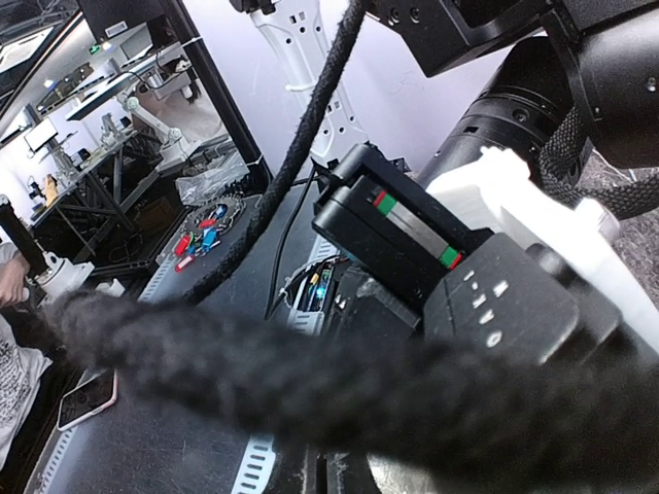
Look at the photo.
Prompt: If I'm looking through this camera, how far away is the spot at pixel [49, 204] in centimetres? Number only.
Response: 247.1

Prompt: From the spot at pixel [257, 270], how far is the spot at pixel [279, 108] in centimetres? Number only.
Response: 31.6

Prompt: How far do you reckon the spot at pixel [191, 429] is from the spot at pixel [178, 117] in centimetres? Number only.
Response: 112.7

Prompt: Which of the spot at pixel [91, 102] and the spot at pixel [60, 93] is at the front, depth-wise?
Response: spot at pixel [91, 102]

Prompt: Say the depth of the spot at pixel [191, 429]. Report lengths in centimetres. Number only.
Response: 36.4

